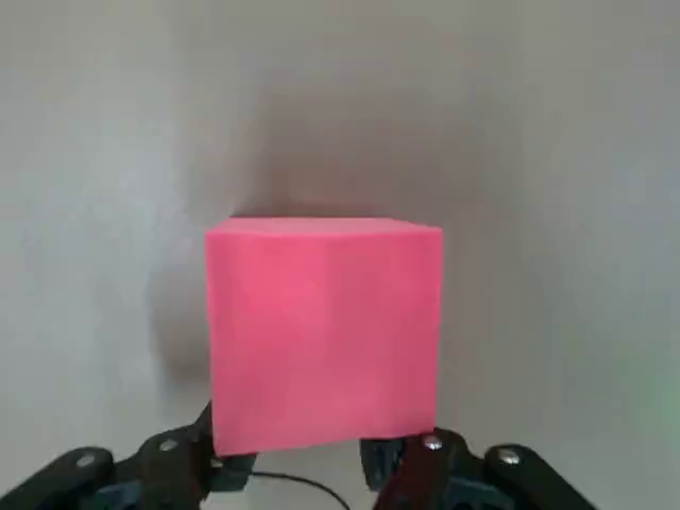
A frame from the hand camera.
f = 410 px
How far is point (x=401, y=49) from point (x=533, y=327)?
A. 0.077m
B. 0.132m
B
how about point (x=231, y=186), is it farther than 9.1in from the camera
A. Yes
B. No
B
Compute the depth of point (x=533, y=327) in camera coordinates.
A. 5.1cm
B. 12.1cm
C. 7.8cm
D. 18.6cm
D
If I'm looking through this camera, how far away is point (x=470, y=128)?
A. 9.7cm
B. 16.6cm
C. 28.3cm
B
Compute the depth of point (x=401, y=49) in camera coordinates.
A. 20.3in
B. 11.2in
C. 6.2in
C
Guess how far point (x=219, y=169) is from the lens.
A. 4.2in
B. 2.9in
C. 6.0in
C
